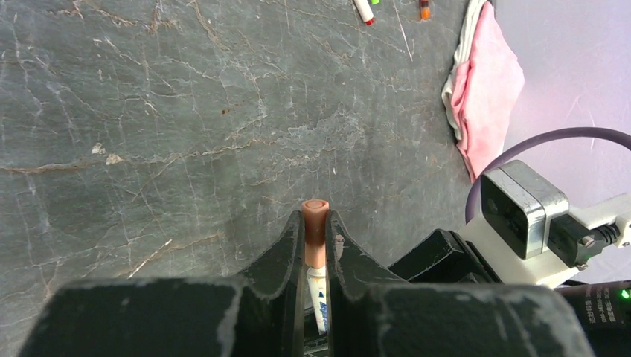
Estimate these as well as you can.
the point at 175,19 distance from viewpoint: 6.4 inches
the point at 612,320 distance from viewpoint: 7.2 inches
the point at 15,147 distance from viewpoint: 4.8 inches
